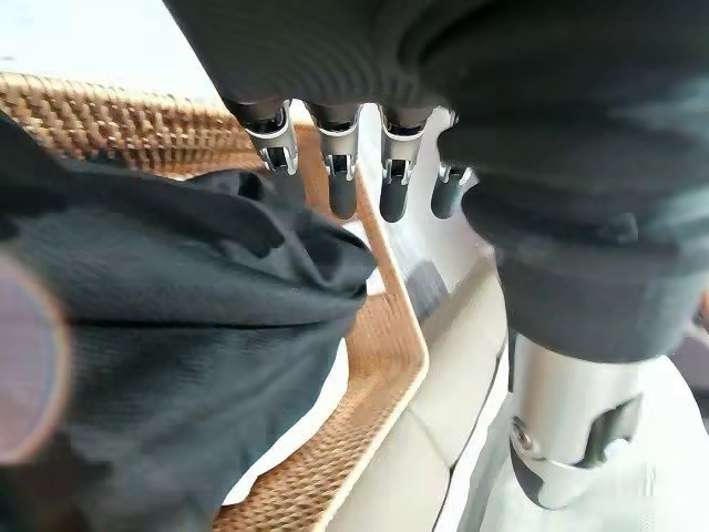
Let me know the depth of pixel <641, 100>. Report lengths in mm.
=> 42 mm
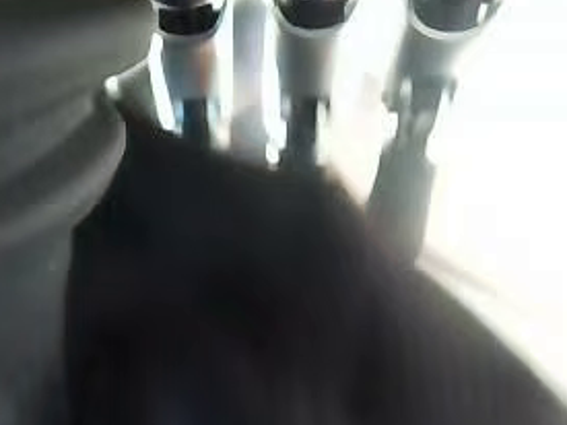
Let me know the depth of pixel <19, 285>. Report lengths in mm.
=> 66 mm
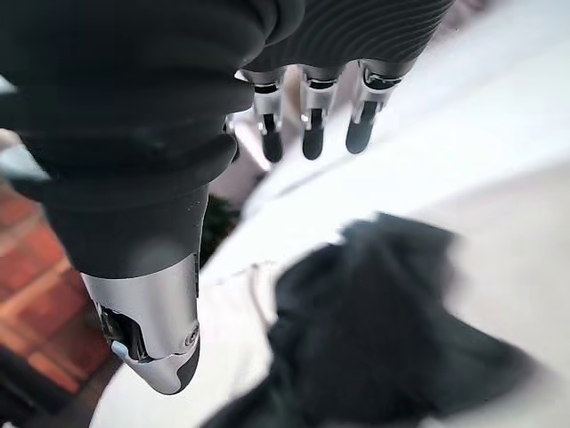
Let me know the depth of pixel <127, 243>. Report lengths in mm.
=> 61 mm
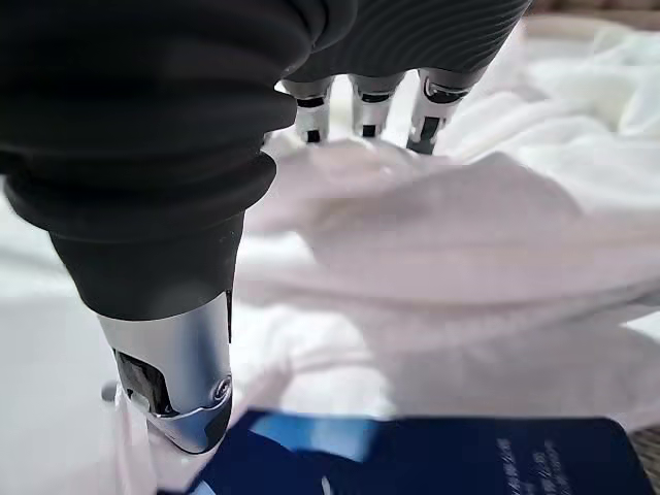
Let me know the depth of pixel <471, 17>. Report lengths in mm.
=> 80 mm
